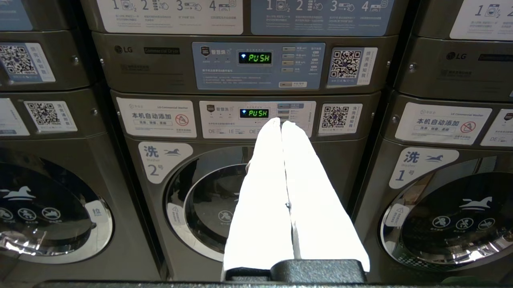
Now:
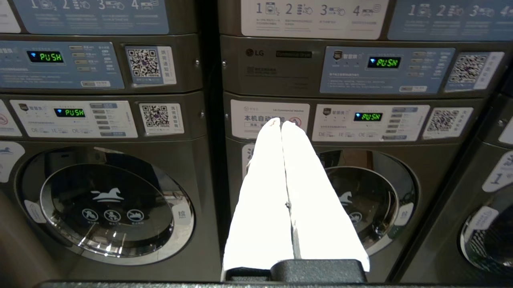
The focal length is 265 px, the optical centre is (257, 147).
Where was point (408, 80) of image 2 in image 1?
[285, 75]
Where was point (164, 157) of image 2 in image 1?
[64, 155]
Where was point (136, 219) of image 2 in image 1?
[52, 217]
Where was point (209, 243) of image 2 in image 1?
[133, 240]
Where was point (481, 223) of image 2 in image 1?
[395, 220]
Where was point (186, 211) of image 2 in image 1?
[100, 208]
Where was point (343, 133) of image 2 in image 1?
[233, 129]
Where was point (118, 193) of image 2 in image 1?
[28, 192]
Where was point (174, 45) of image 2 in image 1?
[43, 42]
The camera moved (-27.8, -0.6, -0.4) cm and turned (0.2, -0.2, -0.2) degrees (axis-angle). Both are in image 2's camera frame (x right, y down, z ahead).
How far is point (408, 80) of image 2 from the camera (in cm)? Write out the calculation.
In image 1: (285, 75)
Lens distortion: small
With the camera's turn undone = (285, 75) rotated by (-0.2, 0.2, 0.2) degrees = (286, 76)
Disparity in x = 286 - 408 = -122 px
Pixels from centre = 286 - 257 = 29 px
Depth = (focal length × move right - pixels from centre × move ahead) / disparity = (265 × (-27.8) - 29 × (-0.4)) / (-122) = (-7367 - (-11.6)) / (-122) = -7355.4 / (-122) = 60.3 cm
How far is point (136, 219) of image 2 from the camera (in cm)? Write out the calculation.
In image 1: (52, 217)
Lens distortion: small
With the camera's turn undone = (52, 217) rotated by (-0.2, 0.2, 0.2) degrees = (53, 217)
Disparity in x = 53 - 136 = -83 px
Pixels from centre = 53 - 257 = -204 px
Depth = (focal length × move right - pixels from centre × move ahead) / disparity = (265 × (-27.8) - (-204) × (-0.4)) / (-83) = (-7367 - 81.6) / (-83) = -7448.6 / (-83) = 89.7 cm
